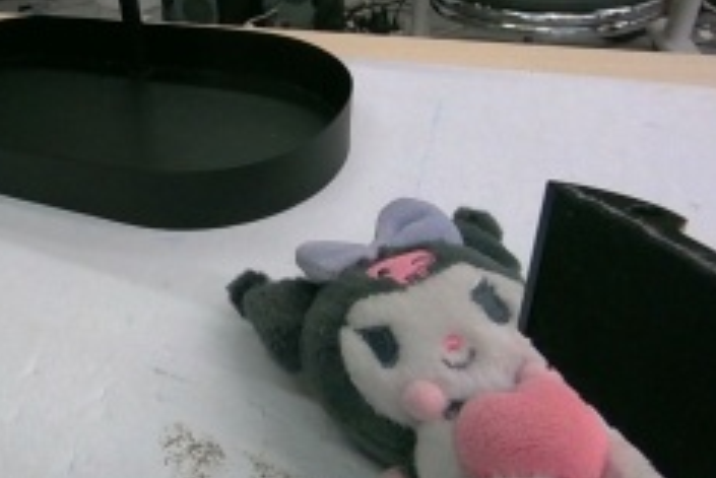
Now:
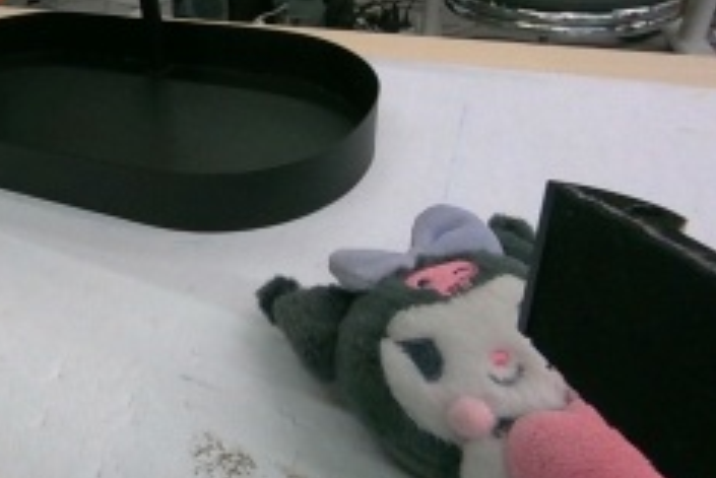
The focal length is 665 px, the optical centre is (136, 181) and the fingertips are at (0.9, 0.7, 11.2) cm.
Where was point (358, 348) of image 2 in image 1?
[319, 337]
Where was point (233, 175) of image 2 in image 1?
[206, 172]
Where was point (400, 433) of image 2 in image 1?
[360, 419]
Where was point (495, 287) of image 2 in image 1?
[449, 275]
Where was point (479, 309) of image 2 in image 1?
[434, 296]
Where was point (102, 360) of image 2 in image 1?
[76, 356]
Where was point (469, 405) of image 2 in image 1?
[422, 388]
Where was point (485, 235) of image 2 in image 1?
[446, 227]
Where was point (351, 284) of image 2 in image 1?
[316, 276]
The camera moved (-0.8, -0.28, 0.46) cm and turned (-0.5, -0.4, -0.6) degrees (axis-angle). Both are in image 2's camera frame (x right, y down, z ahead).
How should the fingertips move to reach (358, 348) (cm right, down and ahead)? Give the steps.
Match in image 1: (319, 337)
Lens distortion: small
With the camera's turn undone = (319, 337) rotated by (0.5, 0.4, 0.6) degrees = (322, 333)
Disparity in x = 322 - 358 = -36 px
Pixels from centre = 322 - 136 = 186 px
Depth = (focal length * move right - pixels from centre * move ahead) / disparity = (665 * (-0.8) - 186 * 0.46) / (-36) = (-532 - 85.56) / (-36) = -617.56 / (-36) = 17.2 cm
Right of the camera = (x - centre x) * depth / focal length = (358 - 136) * 17.2 / 665 = 5.7 cm
Down from the camera = (y - centre y) * depth / focal length = (348 - 181) * 17.2 / 665 = 4.3 cm
Offset = (right, down, depth) - fingertips = (5.7, 4.3, 17.2) - (0.9, 0.7, 11.2) = (4.8, 3.6, 6.0) cm
Is that point where the fingertips would close? no
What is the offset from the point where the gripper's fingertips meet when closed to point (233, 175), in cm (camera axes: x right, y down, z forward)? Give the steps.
Match in image 1: (206, 172)
Lens distortion: small
With the camera's turn undone = (206, 172) rotated by (0.5, 0.4, 0.6) degrees = (211, 167)
Disparity in x = 211 - 233 = -22 px
Pixels from centre = 211 - 136 = 75 px
Depth = (focal length * move right - pixels from centre * move ahead) / disparity = (665 * (-0.8) - 75 * 0.46) / (-22) = (-532 - 34.5) / (-22) = -566.5 / (-22) = 25.8 cm
Right of the camera = (x - centre x) * depth / focal length = (233 - 136) * 25.8 / 665 = 3.8 cm
Down from the camera = (y - centre y) * depth / focal length = (175 - 181) * 25.8 / 665 = -0.2 cm
Offset = (right, down, depth) - fingertips = (3.8, -0.2, 25.8) - (0.9, 0.7, 11.2) = (2.9, -0.9, 14.6) cm
Is that point where the fingertips would close? no
